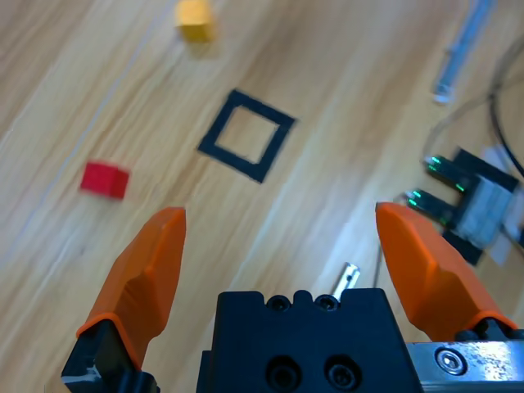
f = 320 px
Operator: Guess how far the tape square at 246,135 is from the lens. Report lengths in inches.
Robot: about 17.2 in
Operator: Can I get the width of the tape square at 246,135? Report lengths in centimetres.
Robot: about 9.9 cm
